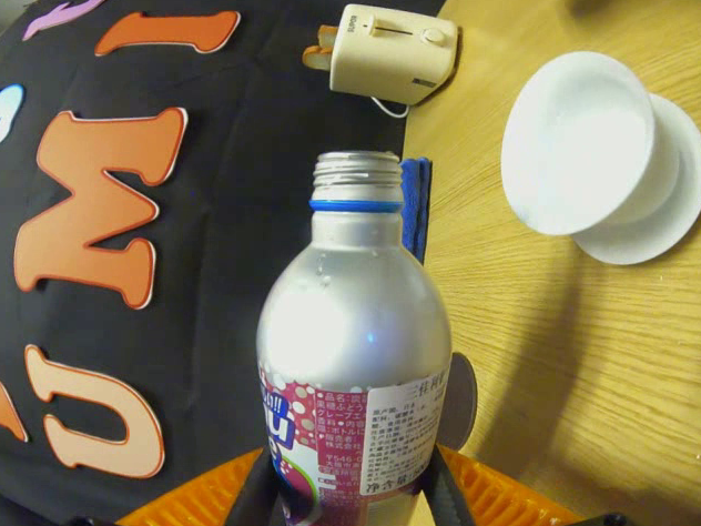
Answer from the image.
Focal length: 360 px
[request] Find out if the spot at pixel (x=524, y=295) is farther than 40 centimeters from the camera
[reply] no
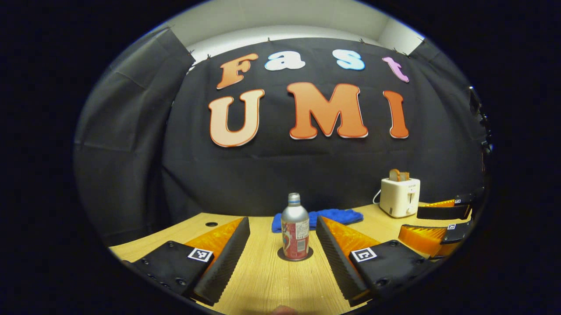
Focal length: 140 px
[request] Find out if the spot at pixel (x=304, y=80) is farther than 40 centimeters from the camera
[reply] yes
